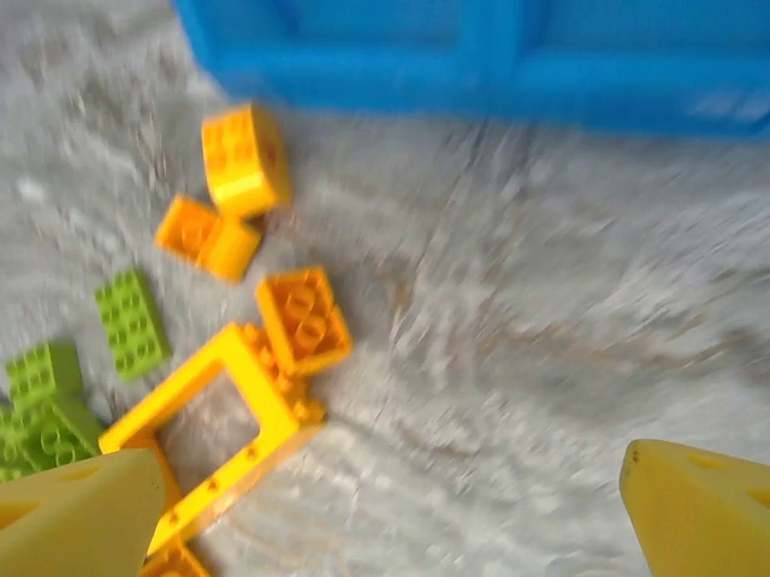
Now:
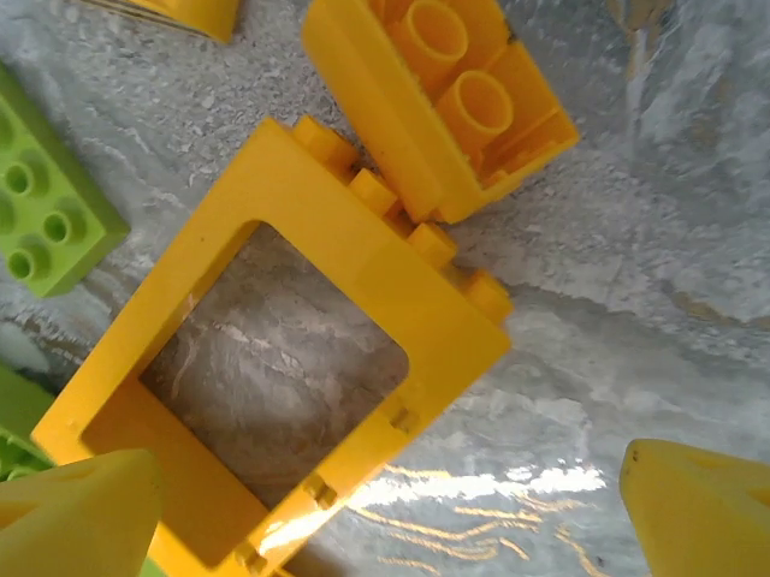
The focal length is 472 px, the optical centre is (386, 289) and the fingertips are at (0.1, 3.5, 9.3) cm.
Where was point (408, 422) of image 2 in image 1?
[252, 455]
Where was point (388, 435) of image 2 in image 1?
[244, 462]
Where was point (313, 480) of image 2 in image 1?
[208, 480]
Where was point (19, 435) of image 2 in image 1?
[90, 443]
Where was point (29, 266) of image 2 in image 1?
[123, 365]
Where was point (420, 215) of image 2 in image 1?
[281, 371]
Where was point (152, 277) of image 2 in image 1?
[173, 376]
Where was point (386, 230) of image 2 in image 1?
[263, 373]
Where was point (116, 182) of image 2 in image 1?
[174, 332]
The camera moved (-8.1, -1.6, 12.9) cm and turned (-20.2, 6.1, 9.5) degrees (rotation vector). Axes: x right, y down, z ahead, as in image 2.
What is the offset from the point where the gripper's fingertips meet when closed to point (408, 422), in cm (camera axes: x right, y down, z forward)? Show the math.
Same point in image 1: (252, 455)
Lens distortion: small
Corrected for the turn = (252, 455) rotated by (20.2, -6.1, -9.5) degrees = (222, 308)
Parallax in x = 222 - 408 = -186 px
Pixels from centre = 222 - 386 = -164 px
Depth = (focal length * move right - pixels from centre * move ahead) / parallax = (472 * (-8.1) - (-164) * 12.9) / (-186) = (-3823.2 - (-2115.6)) / (-186) = -1707.6 / (-186) = 9.2 cm
Right of the camera = (x - centre x) * depth / focal length = (408 - 386) * 9.2 / 472 = 0.4 cm
Down from the camera = (y - centre y) * depth / focal length = (422 - 289) * 9.2 / 472 = 2.6 cm
From the fingertips = (right, down, depth) - fingertips = (0.4, 2.6, 9.2) - (0.1, 3.5, 9.3) = (0.3, -0.9, -0.1) cm
If I closed now, would that point be between the fingertips? yes
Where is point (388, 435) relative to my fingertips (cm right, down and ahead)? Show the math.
Same point in image 1: (244, 462)
Lens distortion: small
Corrected for the turn = (244, 462) rotated by (20.2, -6.1, -9.5) degrees = (216, 316)
Parallax in x = 216 - 388 = -172 px
Pixels from centre = 216 - 386 = -170 px
Depth = (focal length * move right - pixels from centre * move ahead) / parallax = (472 * (-8.1) - (-170) * 12.9) / (-172) = (-3823.2 - (-2193)) / (-172) = -1630.2 / (-172) = 9.5 cm
Right of the camera = (x - centre x) * depth / focal length = (388 - 386) * 9.5 / 472 = 0.0 cm
Down from the camera = (y - centre y) * depth / focal length = (435 - 289) * 9.5 / 472 = 2.9 cm
From the fingertips = (right, down, depth) - fingertips = (0.0, 2.9, 9.5) - (0.1, 3.5, 9.3) = (-0.1, -0.6, 0.2) cm
If I closed now, would that point be between the fingertips? yes
